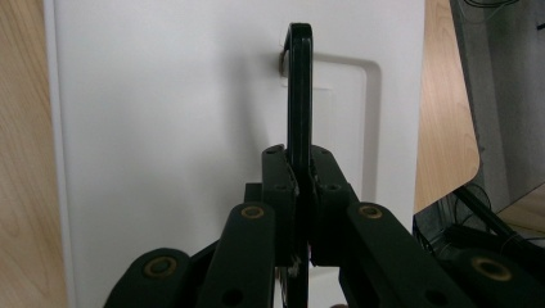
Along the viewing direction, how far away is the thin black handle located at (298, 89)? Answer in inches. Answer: 3.6
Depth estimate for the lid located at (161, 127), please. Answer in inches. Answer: 7.1
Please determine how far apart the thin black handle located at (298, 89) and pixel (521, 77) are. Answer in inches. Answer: 70.6
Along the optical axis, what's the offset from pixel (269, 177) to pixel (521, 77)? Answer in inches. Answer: 50.3
